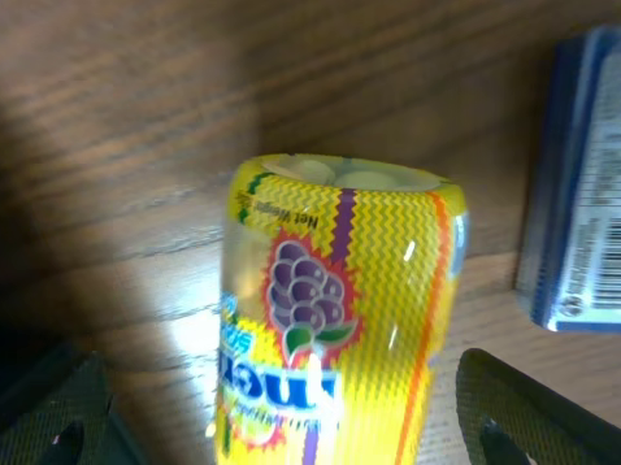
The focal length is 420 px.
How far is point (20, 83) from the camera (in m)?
0.132
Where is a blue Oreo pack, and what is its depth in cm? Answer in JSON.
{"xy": [604, 282], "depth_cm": 10.8}
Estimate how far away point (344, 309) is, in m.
0.078
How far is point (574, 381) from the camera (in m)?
0.143
